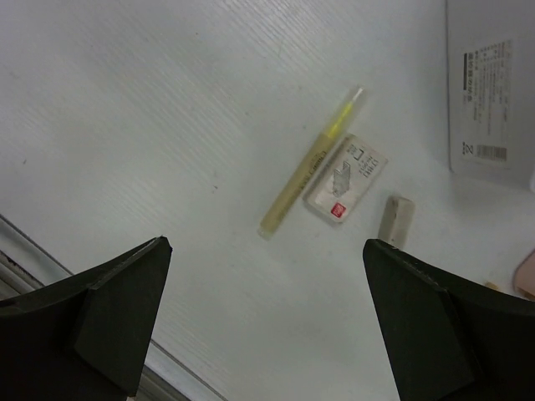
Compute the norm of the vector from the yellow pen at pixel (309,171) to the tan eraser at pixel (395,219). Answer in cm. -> 6.6 cm
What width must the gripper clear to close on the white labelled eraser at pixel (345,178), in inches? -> 1.2 in
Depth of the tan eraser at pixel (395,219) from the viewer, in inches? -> 8.6 in
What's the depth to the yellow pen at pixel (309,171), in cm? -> 22.1 cm
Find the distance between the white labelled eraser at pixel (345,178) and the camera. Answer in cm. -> 21.5 cm
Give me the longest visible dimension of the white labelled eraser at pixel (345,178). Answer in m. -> 0.052 m
